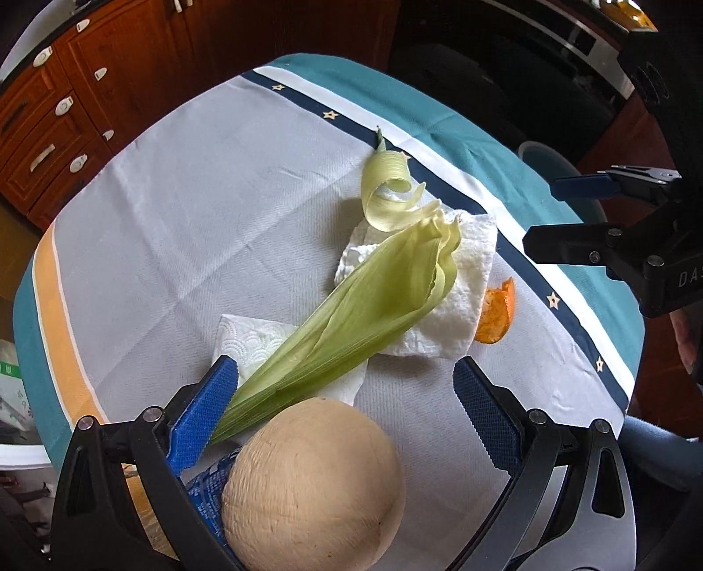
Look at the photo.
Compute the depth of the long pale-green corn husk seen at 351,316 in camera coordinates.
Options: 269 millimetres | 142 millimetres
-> 142 millimetres
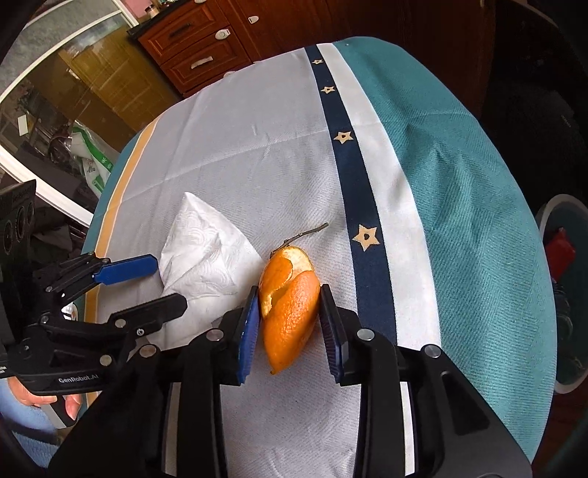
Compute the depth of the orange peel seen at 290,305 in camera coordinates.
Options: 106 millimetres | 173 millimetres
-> 106 millimetres
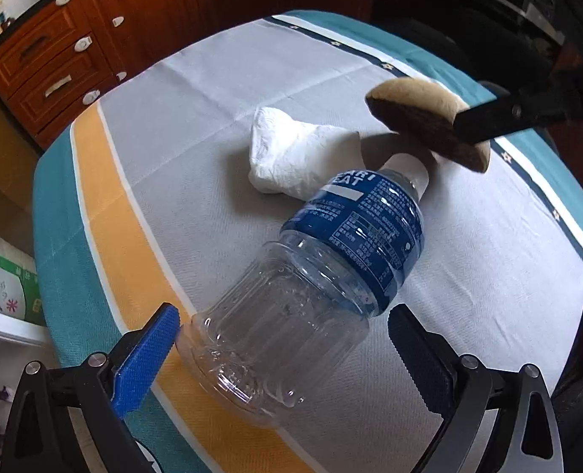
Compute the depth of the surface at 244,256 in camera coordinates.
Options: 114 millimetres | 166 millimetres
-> 166 millimetres
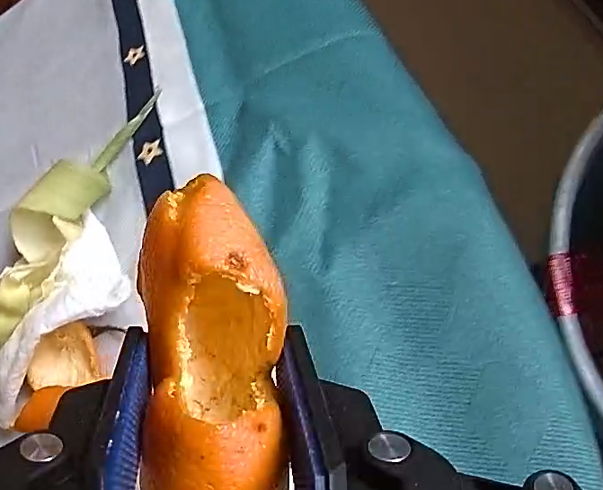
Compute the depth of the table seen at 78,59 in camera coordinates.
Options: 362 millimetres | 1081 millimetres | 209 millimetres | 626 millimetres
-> 362 millimetres
